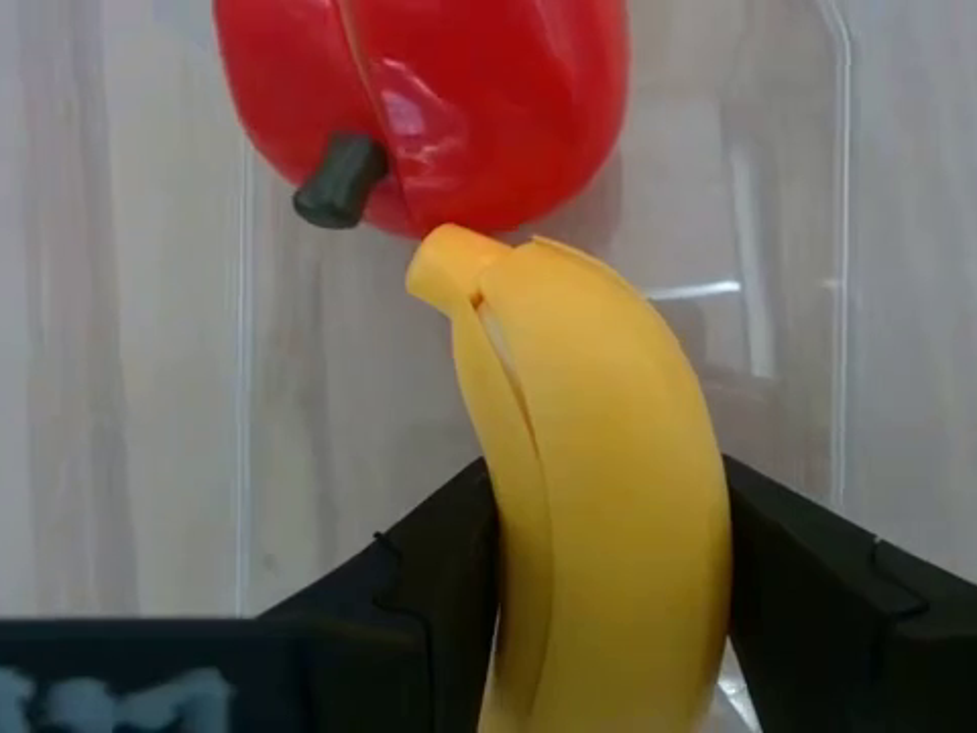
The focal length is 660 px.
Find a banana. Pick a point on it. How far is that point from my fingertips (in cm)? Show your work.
Where the fingertips would meet: at (603, 484), depth ≈ 10.9 cm
Banana: at (583, 396), depth ≈ 8.0 cm
Forward = object depth - fingertip depth = 8.0 - 10.9 = -2.9 cm
Right of the fingertips ≈ -0.5 cm
Down from the fingertips ≈ -1.6 cm
Straight-line distance = √(forward² + right² + down²) = √((-2.9)² + (-0.5)² + (-1.6)²) = 3.3 cm
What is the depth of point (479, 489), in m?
0.09
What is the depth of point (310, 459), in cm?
13.5
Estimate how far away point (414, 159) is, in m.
0.09
